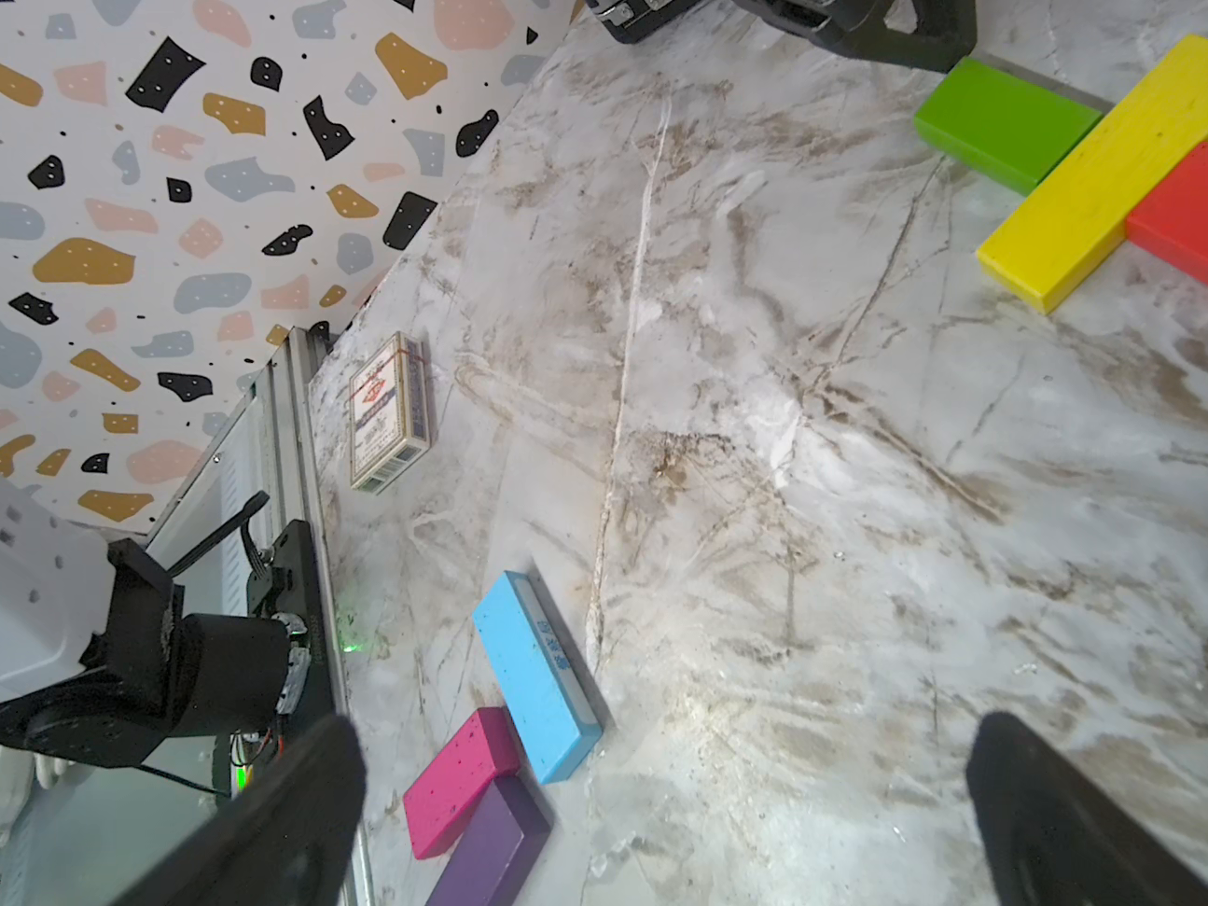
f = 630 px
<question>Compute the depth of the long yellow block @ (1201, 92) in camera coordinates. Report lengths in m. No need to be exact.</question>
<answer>0.19 meters.</answer>
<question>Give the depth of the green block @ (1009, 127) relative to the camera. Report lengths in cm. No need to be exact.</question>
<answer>23 centimeters.</answer>
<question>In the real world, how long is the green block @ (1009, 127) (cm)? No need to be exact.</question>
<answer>6 centimeters.</answer>
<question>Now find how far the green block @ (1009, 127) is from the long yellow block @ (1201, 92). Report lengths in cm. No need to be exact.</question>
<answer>5 centimeters.</answer>
